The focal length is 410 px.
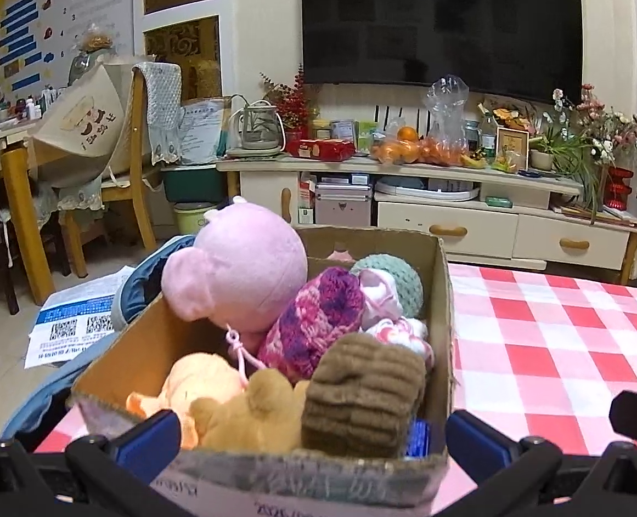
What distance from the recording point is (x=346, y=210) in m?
1.46

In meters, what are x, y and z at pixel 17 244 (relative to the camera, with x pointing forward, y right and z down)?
(1.296, -1.183, -0.103)

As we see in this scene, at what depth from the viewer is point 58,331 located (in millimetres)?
573

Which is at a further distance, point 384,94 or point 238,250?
point 384,94

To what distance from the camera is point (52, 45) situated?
168.8cm

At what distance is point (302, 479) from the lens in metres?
0.15

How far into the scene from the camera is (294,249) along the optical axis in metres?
0.32

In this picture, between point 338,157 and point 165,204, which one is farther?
point 165,204

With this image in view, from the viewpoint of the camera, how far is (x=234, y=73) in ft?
5.37

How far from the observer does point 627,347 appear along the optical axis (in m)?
0.37

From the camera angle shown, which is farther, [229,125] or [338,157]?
[229,125]

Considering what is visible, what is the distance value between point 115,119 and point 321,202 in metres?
0.83

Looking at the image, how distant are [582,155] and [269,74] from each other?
1321 mm

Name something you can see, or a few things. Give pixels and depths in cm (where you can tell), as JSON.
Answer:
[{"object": "red-checked table", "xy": [565, 340], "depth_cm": 39.0}, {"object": "pink plush pig", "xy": [241, 268], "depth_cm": 28.7}, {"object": "teal knit ball", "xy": [395, 274]}, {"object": "TV cabinet", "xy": [400, 218], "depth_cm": 144.0}, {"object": "blue garment", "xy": [137, 285], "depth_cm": 54.1}, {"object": "orange plush", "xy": [192, 384], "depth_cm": 24.6}]

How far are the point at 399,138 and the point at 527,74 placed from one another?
24.92 inches

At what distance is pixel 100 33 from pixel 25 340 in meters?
1.37

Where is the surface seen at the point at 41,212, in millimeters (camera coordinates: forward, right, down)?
(1361, -1101, -225)

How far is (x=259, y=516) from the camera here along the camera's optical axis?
179 millimetres
